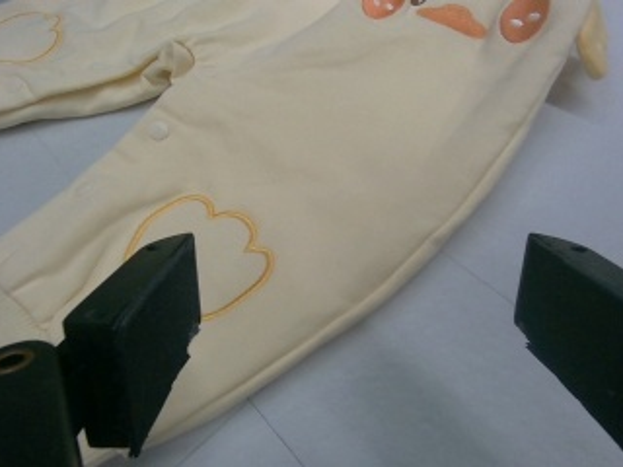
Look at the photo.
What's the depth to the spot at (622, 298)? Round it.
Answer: The spot at (622, 298) sits about 3 inches away.
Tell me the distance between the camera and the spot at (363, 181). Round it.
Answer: Close to 7 inches.
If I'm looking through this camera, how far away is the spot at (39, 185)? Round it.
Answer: 8 inches, roughly.
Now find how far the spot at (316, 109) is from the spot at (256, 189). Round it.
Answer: approx 2 inches
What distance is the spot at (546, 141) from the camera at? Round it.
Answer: About 8 inches.
